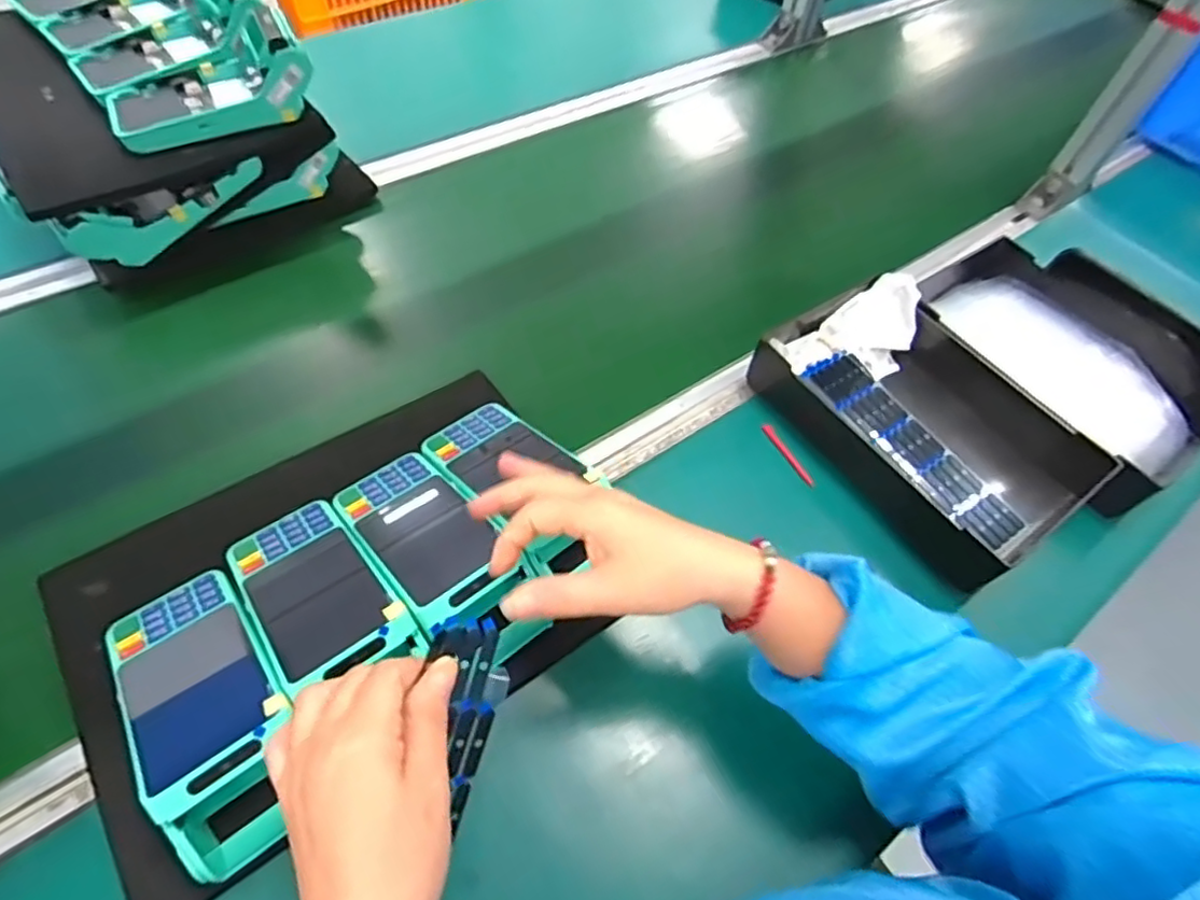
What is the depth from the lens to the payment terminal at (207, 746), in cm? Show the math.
Edges: (140, 607), (263, 853)
Physical span across the view ≈ 16.0 cm
Span in pixels = √((263 - 140)² + (853 - 607)²) = 275 px
Focal length ≈ 660 px
Distance = focal length × physical span / span in pixels = 660 × 16.0 / 275 = 38.4 cm
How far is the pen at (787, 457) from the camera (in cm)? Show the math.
Edges: (763, 424), (813, 488)
Physical span across the view ≈ 6.8 cm
Span in pixels = √((813 - 763)² + (488 - 424)²) = 81 px
Distance = focal length × physical span / span in pixels = 660 × 6.8 / 81 = 55.4 cm
